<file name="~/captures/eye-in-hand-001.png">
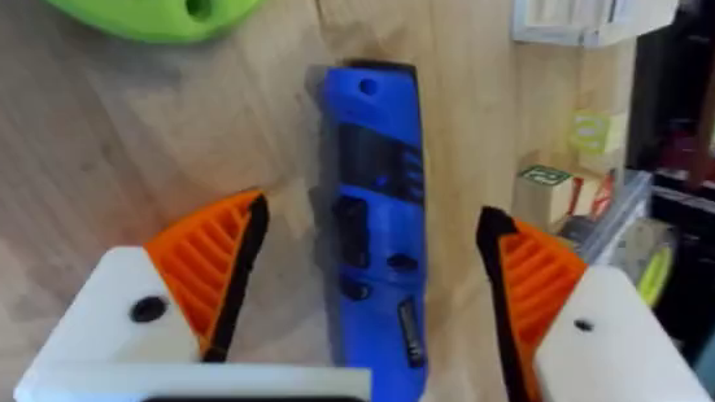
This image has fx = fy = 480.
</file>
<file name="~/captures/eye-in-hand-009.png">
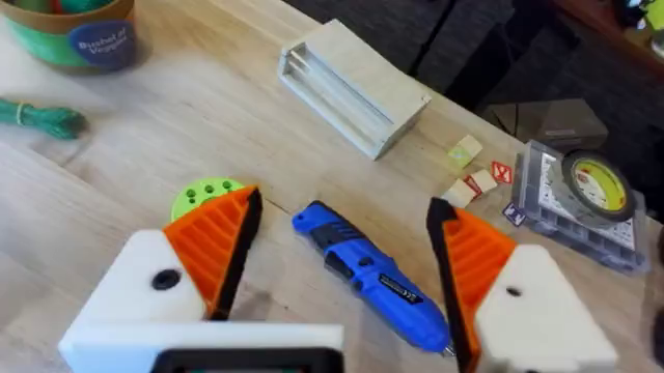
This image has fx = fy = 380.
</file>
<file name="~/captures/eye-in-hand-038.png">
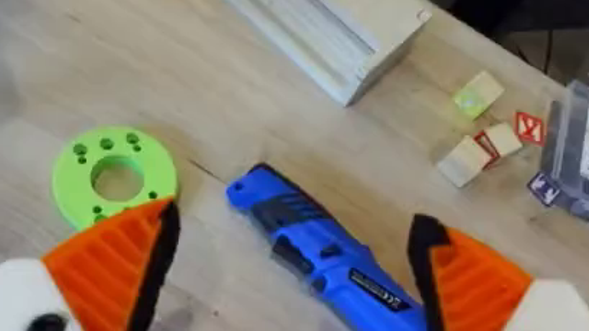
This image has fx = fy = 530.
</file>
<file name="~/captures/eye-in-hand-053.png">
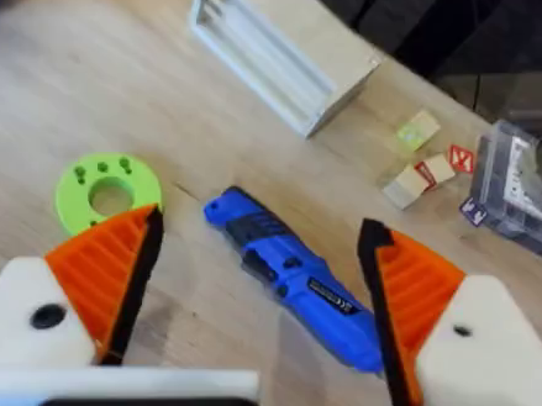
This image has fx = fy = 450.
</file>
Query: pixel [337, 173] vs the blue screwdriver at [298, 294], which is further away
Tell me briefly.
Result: Pixel [337, 173].
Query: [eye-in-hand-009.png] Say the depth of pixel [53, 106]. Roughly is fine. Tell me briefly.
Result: Roughly 17 inches from the viewpoint.
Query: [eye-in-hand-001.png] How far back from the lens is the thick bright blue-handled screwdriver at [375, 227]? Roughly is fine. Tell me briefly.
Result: It's about 8 inches away.
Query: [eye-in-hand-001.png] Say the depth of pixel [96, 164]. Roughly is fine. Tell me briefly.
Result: Estimated at 6 inches.
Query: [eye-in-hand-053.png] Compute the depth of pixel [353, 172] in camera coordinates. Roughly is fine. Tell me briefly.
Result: That's 20 inches.
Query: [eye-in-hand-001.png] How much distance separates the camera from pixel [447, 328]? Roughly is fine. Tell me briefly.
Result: 14 inches.
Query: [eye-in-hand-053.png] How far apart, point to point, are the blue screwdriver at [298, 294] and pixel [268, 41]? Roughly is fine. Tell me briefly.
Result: approx 11 inches
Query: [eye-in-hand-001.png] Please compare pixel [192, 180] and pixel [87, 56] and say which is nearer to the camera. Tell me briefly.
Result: Should be pixel [87, 56].
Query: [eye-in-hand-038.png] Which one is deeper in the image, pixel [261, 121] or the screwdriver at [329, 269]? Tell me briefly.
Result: Looks like pixel [261, 121].
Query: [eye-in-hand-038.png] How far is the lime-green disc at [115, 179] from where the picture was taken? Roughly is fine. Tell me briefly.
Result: That's 16 inches.
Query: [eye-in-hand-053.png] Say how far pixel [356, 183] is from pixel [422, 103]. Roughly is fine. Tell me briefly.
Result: Straight line: 6 inches.
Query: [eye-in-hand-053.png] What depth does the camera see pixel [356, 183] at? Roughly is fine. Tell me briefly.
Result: 19 inches or so.
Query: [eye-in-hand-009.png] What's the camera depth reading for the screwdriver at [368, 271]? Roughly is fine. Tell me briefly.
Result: I'd estimate 15 inches.
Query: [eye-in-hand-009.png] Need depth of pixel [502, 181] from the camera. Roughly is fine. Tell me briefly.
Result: Roughly 20 inches.
